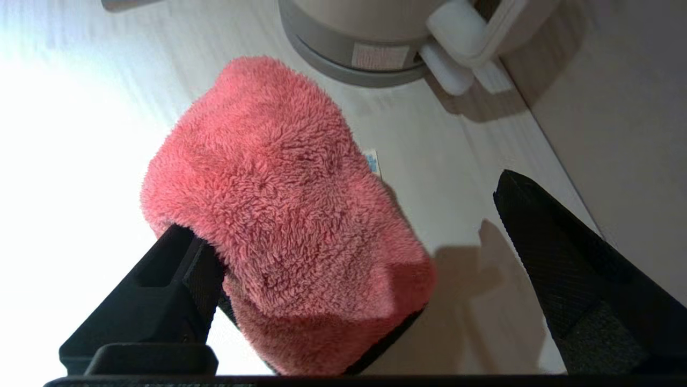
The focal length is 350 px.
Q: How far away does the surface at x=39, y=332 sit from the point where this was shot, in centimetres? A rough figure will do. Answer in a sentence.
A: The distance from the camera to the surface at x=39, y=332 is 21 cm.
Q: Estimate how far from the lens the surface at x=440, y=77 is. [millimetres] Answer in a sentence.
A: In this image, the depth of the surface at x=440, y=77 is roughly 229 mm.
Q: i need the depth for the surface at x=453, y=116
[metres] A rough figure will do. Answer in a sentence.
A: Looking through the camera, the surface at x=453, y=116 is about 0.26 m away.
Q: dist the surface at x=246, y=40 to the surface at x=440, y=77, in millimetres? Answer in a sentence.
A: In the real scene, the surface at x=246, y=40 and the surface at x=440, y=77 are separated by 156 mm, point to point.
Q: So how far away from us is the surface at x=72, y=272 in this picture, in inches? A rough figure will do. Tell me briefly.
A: The depth of the surface at x=72, y=272 is 9 in.
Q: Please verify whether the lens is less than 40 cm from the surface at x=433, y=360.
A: yep
